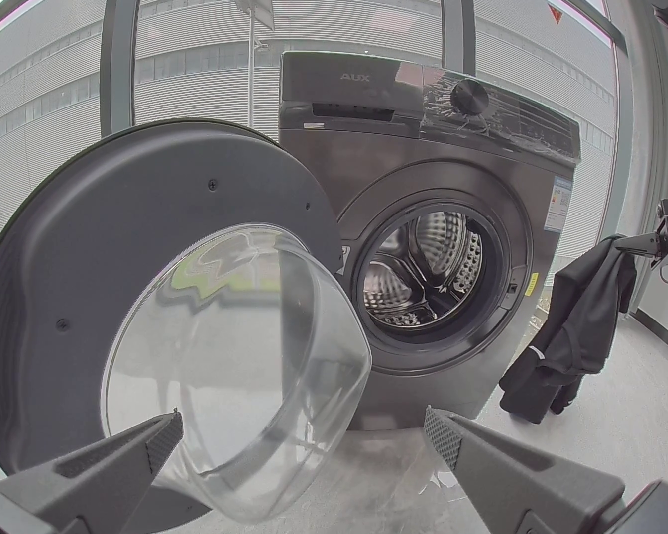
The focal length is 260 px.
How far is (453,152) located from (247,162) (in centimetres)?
34.7

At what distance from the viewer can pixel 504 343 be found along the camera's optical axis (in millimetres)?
560

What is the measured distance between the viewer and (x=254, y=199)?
20.3cm

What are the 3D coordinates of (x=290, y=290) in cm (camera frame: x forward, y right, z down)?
(24.0, -4.1, 2.2)

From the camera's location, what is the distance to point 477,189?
0.427 m

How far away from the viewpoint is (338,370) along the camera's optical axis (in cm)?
28.4

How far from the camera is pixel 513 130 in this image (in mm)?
373

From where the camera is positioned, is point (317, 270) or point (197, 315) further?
point (317, 270)

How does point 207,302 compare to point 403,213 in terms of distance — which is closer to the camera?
point 207,302

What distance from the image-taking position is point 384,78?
1.110ft

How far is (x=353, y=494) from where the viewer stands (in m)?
0.476

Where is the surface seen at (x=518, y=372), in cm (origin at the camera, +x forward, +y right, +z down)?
(74.5, 63.7, 34.1)

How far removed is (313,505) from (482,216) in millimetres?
696

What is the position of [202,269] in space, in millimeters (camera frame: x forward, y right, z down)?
(172, -95, 1)

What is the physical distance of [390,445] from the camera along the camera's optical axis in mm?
615

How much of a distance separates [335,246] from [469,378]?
0.518 meters

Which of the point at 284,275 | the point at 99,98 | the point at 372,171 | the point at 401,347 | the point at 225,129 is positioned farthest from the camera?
the point at 99,98

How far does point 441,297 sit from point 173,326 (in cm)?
76.1

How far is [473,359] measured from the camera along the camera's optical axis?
565 millimetres

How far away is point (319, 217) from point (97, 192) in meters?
0.235

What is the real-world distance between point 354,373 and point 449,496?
541 mm

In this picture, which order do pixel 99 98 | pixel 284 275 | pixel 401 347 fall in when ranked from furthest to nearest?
1. pixel 99 98
2. pixel 401 347
3. pixel 284 275

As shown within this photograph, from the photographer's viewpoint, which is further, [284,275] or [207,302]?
[284,275]
